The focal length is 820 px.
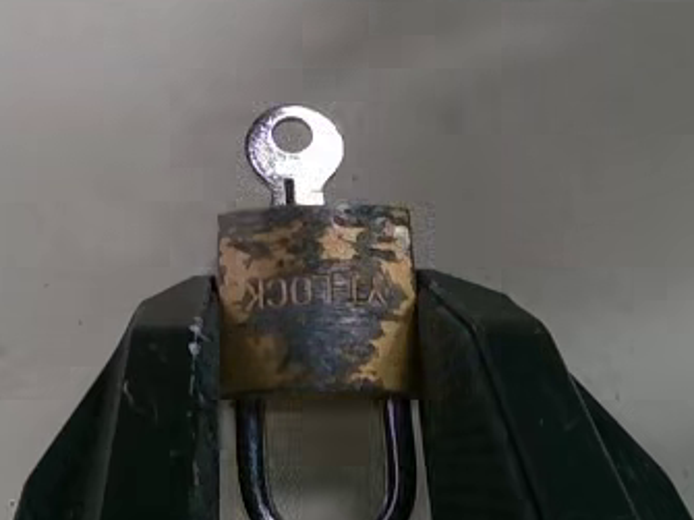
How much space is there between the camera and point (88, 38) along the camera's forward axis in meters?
0.126

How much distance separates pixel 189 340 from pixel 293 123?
0.040 metres

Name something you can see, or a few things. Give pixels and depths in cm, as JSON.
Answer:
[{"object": "tarnished golden-brass padlock", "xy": [317, 291], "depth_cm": 9.2}]

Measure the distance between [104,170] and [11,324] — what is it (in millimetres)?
27

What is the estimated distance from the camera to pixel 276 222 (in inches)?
3.75

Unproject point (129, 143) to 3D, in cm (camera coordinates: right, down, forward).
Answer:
(-3.3, -1.8, 12.1)

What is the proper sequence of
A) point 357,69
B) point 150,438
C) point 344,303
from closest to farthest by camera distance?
1. point 150,438
2. point 344,303
3. point 357,69

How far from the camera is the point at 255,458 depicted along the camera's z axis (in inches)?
3.74

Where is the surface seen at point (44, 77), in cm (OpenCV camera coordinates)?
(-4.8, -2.9, 12.4)

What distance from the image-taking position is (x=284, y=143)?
10.2cm

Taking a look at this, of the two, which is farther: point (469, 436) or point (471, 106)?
point (471, 106)

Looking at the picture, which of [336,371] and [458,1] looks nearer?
[336,371]

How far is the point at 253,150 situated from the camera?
0.100 meters

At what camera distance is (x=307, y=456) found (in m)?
0.105

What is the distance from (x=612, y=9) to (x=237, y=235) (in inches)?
2.90

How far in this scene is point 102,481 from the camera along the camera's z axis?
0.063 metres

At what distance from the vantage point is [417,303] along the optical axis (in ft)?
0.305

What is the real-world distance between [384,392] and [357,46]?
60 mm
